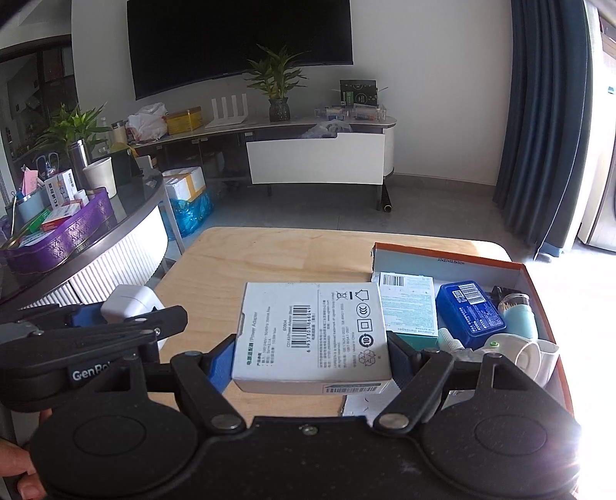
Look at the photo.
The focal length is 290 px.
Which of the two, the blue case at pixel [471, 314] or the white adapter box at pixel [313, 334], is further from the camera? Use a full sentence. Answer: For the blue case at pixel [471, 314] versus the white adapter box at pixel [313, 334], the deeper object is the blue case.
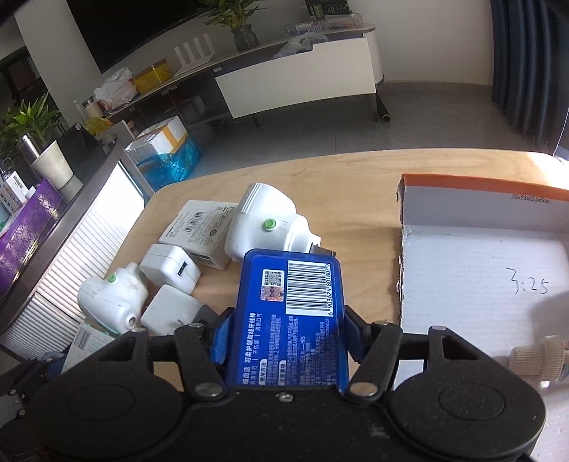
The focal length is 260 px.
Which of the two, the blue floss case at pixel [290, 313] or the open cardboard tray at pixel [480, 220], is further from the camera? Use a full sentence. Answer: For the blue floss case at pixel [290, 313] versus the open cardboard tray at pixel [480, 220], the deeper object is the open cardboard tray.
